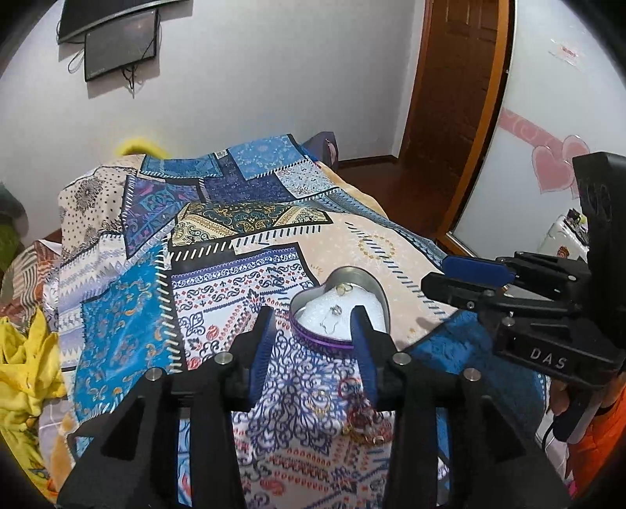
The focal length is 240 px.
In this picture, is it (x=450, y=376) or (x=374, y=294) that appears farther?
(x=374, y=294)

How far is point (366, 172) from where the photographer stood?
6.322 ft

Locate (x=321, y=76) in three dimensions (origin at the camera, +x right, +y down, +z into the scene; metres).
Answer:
(0.047, -1.133, 1.252)

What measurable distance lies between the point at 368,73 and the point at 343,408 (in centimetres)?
193.1

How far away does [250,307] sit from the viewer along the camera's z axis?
246 millimetres

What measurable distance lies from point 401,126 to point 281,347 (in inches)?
86.68

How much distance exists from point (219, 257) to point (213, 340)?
0.105 metres

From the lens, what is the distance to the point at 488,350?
0.643ft

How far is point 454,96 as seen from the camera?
4.231 ft

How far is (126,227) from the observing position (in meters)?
0.356

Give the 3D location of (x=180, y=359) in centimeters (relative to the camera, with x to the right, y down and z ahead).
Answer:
(-13.0, 10.4, 19.3)

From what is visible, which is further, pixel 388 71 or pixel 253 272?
pixel 388 71

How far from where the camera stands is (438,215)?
1.595 meters

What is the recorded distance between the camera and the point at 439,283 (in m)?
0.136

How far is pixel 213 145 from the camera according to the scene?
1.217 meters

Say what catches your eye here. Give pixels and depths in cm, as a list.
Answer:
- patterned bedspread (234,266): 27.8 cm
- heart-shaped tin (380,298): 23.6 cm
- wooden door (450,97): 131.8 cm

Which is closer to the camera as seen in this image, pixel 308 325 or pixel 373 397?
pixel 373 397

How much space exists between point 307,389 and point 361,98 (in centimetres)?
187.8
